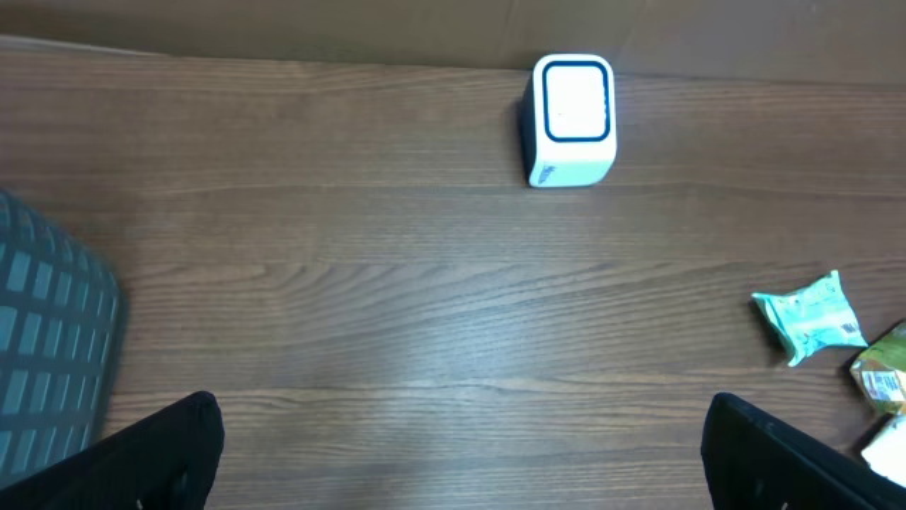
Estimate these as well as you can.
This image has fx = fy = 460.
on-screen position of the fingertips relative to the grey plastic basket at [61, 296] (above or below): below
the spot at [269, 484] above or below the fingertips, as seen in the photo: below
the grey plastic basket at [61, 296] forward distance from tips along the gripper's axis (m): 0.209
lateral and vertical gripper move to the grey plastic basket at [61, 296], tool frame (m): 0.284 to the left and 0.098 down
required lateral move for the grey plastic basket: left
